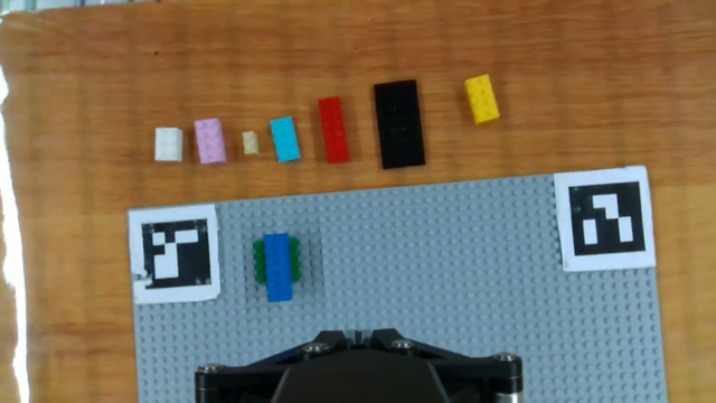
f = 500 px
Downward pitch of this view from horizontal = 85 deg
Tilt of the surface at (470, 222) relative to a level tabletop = 3 deg
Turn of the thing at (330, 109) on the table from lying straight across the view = 82 deg
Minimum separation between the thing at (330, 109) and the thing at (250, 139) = 0.05 m
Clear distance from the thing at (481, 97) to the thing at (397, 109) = 0.04 m
